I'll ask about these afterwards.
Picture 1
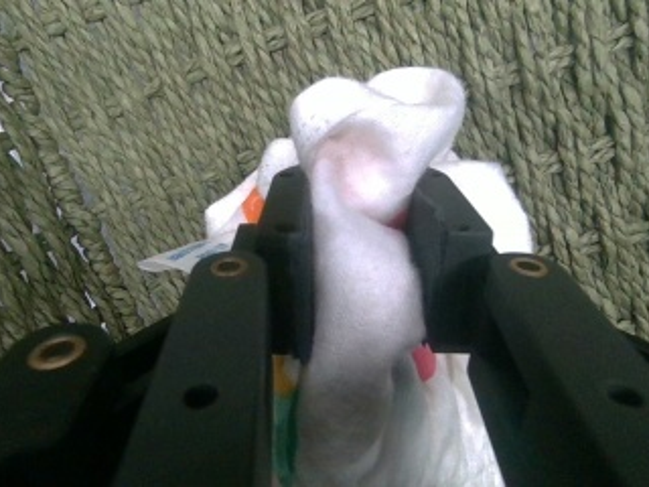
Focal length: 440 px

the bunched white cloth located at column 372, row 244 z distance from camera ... 3.7 in
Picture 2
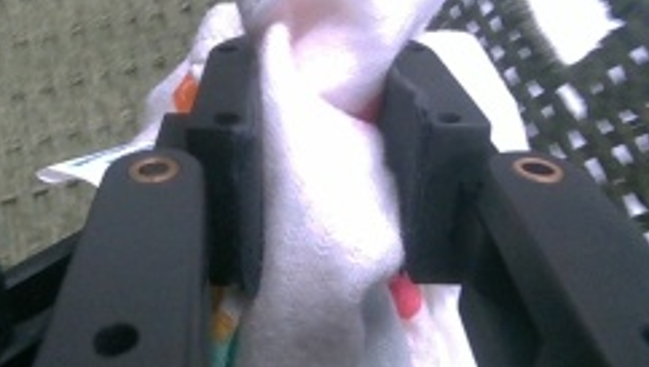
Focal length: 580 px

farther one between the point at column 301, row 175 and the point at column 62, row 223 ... the point at column 62, row 223
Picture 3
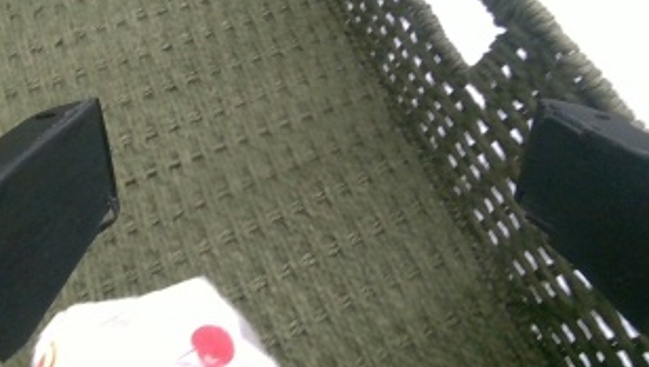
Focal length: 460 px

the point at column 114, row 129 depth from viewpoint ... 9.0 in
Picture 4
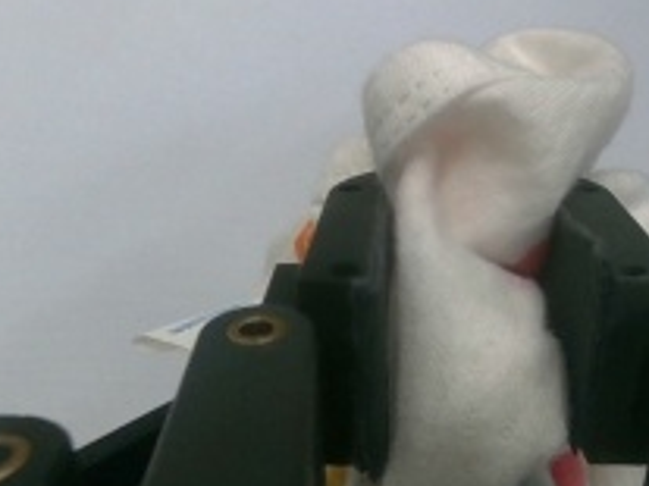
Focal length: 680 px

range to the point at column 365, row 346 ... 3.3 in
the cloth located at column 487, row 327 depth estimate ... 3.6 in
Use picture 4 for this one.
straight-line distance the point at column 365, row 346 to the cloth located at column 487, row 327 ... 0.7 in
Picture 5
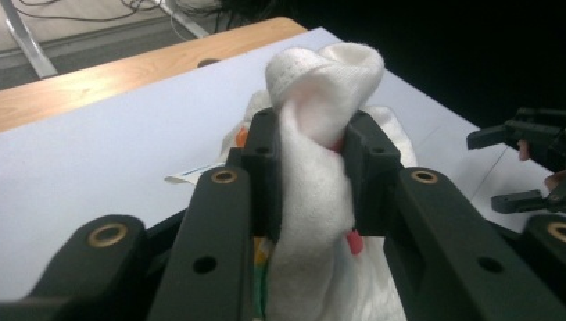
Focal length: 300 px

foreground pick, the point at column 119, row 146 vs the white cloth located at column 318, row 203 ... the white cloth located at column 318, row 203
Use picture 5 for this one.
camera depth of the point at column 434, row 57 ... 37.4 in
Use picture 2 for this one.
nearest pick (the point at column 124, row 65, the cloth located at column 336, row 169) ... the cloth located at column 336, row 169
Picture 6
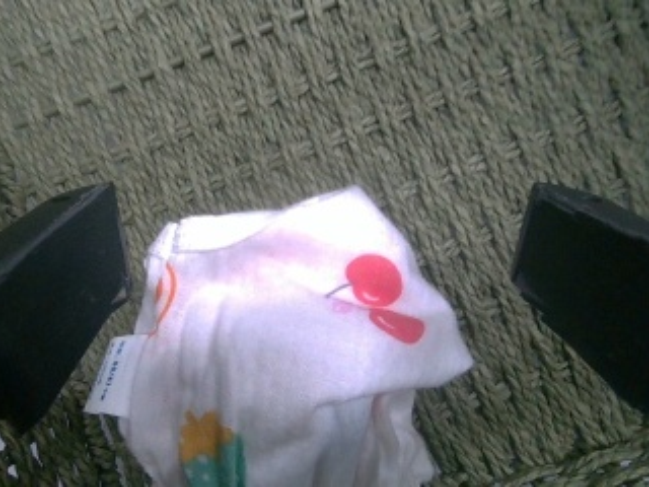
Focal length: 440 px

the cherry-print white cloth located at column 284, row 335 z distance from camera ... 4.1 in
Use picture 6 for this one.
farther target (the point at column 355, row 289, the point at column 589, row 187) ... the point at column 589, row 187
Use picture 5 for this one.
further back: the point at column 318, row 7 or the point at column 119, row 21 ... the point at column 119, row 21
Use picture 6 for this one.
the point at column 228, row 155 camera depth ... 6.2 in
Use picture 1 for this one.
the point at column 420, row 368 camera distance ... 4.0 in
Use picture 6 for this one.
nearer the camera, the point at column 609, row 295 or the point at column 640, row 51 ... the point at column 609, row 295
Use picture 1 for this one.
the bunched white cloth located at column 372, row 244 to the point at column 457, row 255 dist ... 0.7 in
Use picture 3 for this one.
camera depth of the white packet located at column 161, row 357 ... 6.0 in
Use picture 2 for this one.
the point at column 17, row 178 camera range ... 8.6 in
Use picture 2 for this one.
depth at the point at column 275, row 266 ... 3.6 in
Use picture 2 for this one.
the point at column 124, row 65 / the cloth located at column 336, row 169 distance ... 7.2 in
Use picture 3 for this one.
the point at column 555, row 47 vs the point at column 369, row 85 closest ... the point at column 555, row 47
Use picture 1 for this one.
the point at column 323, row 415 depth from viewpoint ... 3.5 in
